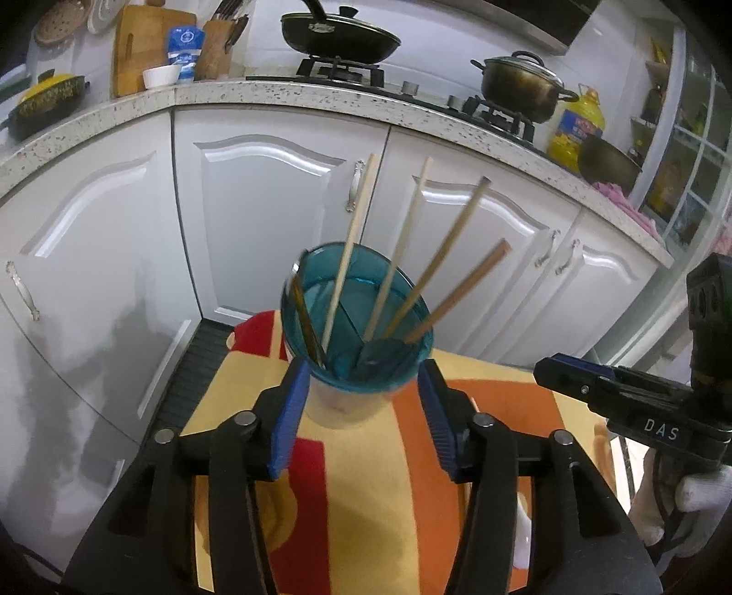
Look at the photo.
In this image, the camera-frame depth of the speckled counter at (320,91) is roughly 36.2 centimetres.
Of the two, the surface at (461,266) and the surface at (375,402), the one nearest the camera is the surface at (375,402).
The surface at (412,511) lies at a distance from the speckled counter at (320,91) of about 57.0 centimetres.
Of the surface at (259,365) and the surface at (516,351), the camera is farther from the surface at (516,351).
